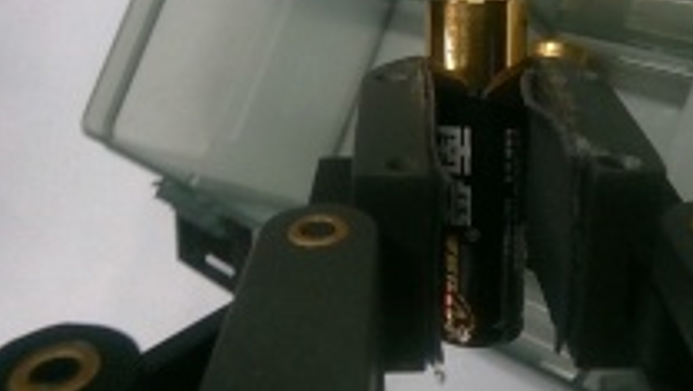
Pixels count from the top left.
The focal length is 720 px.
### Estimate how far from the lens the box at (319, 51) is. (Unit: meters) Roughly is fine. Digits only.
0.18

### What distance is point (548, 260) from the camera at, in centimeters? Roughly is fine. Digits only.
8

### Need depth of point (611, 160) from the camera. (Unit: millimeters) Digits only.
70

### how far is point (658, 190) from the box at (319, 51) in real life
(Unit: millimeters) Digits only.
118

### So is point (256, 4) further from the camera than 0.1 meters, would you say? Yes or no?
yes

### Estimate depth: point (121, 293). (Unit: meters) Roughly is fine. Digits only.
0.24

